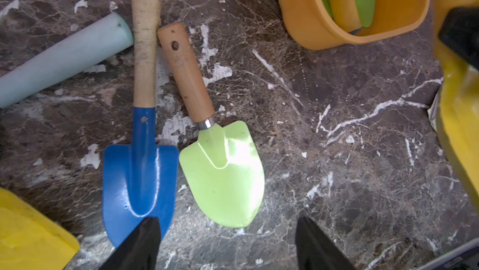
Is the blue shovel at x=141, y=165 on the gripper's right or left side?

left

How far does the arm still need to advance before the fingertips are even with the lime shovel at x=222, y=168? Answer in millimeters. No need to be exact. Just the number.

102

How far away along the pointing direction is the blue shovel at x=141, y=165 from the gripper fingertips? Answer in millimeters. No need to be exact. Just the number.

81

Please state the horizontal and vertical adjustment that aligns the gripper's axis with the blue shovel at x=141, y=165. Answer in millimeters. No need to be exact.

73 to the left, then 37 down

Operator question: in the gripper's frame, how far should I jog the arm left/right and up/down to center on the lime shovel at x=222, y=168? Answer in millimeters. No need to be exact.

4 to the left, then 59 down

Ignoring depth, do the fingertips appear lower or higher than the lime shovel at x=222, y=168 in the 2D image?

lower

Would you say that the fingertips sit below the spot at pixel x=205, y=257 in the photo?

no

